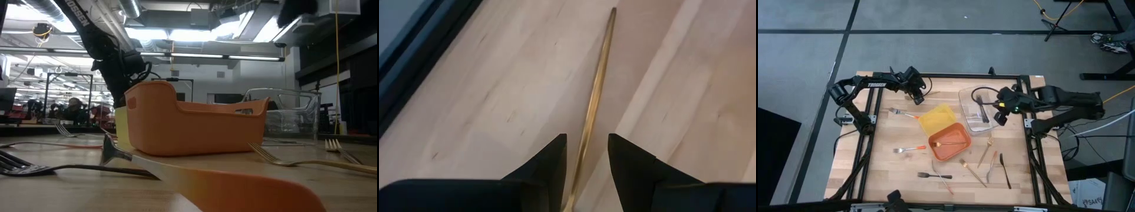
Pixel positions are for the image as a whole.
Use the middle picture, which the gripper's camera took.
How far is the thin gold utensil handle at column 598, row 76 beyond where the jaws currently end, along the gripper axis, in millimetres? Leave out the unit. 49
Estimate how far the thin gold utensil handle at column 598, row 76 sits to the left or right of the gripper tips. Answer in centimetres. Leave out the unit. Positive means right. 1.2
